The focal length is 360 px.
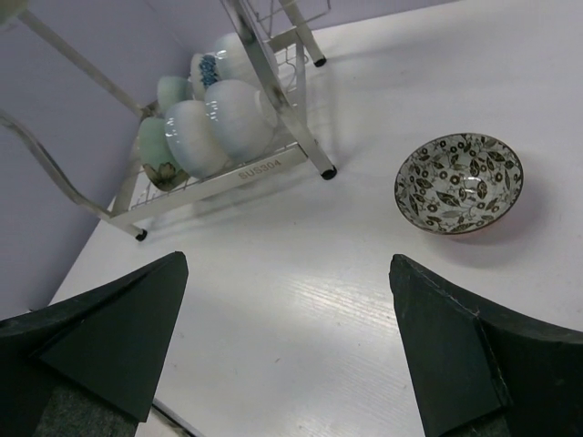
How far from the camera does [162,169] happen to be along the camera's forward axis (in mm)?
537

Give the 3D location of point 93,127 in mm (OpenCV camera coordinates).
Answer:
(-451, -196, 780)

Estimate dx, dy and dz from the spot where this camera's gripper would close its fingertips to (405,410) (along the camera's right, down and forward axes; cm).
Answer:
(10.3, 15.9, 17.7)

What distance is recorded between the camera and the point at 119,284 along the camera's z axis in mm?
105

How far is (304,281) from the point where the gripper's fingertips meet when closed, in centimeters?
30.2

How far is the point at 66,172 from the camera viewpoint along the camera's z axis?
74.9 centimetres

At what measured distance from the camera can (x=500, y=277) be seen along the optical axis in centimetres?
34.0

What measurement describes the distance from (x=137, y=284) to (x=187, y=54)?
97.8 cm

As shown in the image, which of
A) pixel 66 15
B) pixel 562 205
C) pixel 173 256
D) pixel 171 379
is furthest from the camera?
pixel 66 15

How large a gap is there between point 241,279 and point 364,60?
40.5 cm

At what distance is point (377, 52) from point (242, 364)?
1.689 ft

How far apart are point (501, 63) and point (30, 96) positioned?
2.663 ft

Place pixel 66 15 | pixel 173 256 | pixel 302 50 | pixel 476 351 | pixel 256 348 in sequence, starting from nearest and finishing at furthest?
pixel 476 351 < pixel 173 256 < pixel 256 348 < pixel 302 50 < pixel 66 15

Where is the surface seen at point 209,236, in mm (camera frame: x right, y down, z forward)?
(-144, 31, 572)

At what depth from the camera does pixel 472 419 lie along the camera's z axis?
0.256 feet

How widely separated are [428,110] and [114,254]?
604 millimetres

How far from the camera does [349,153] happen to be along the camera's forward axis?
1.671ft

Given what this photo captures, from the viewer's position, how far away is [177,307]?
5.50 inches

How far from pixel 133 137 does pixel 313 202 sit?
1.873 feet

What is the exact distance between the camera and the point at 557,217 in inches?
13.41

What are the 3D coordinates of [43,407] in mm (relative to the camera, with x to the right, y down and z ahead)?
(-50, 37, 70)

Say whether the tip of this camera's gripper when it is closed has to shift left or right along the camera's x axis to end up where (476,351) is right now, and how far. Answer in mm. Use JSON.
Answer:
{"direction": "right", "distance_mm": 43}

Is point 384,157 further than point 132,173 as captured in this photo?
No

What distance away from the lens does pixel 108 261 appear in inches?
26.73

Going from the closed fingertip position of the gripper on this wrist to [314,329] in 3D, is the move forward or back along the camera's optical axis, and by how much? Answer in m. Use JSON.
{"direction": "forward", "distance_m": 0.259}

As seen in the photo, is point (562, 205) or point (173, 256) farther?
point (562, 205)

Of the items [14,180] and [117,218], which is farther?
[14,180]
